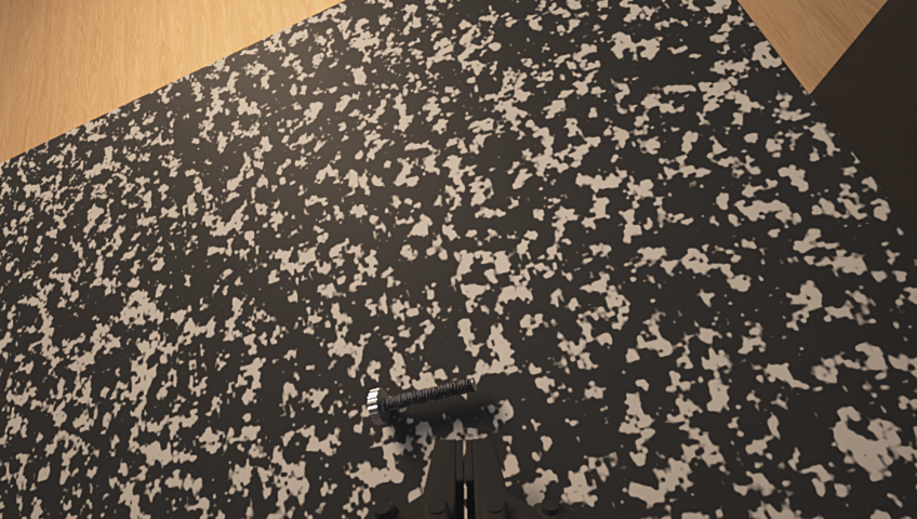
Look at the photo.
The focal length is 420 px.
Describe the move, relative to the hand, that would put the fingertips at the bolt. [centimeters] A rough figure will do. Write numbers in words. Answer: left three centimetres, up one centimetre and forward two centimetres
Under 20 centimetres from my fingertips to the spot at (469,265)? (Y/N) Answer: Y
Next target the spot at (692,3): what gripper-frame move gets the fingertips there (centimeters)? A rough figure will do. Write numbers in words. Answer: right eleven centimetres, up nineteen centimetres and forward seven centimetres
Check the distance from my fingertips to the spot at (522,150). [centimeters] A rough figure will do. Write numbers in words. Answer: fourteen centimetres
